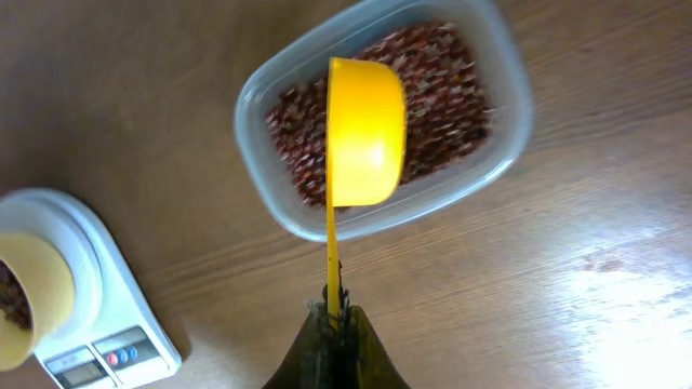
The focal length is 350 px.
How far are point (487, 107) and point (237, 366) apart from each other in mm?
320

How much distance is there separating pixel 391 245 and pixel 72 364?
1.169ft

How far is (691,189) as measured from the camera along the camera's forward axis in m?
0.234

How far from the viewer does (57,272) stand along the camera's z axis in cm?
29.7

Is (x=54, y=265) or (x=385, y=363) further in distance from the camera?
(x=54, y=265)

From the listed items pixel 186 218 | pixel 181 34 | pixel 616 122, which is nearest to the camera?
pixel 616 122

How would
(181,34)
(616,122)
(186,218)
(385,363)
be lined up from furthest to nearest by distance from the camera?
(186,218) > (181,34) > (616,122) > (385,363)

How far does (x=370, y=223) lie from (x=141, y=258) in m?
0.254

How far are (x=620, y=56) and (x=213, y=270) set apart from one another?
0.357 metres

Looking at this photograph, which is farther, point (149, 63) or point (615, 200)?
point (149, 63)

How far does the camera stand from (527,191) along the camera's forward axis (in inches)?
10.07

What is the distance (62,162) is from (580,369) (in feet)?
1.624

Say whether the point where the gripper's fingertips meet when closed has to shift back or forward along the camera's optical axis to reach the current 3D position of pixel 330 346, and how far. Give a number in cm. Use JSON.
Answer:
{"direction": "back", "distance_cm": 2.3}

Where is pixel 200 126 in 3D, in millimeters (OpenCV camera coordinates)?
(-123, -58, 302)

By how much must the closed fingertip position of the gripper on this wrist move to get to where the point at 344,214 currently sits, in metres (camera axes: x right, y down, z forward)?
(0.001, -0.022, 0.135)

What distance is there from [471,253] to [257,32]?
0.242 m

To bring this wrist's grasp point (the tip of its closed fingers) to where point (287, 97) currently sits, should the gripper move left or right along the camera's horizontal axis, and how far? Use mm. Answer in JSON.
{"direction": "left", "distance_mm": 36}

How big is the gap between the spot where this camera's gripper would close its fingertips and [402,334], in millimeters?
226

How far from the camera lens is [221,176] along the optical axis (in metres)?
0.307

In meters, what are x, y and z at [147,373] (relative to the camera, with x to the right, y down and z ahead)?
(-0.195, 0.179, 0.347)

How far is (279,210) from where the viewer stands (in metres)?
0.220

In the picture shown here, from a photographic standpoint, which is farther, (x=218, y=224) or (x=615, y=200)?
(x=218, y=224)

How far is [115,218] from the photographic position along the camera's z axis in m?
0.339

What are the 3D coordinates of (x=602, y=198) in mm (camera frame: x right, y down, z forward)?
(184, 3, 246)

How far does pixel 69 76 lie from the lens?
0.321 meters

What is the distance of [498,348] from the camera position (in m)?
0.282

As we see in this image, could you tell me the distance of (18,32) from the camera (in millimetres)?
324
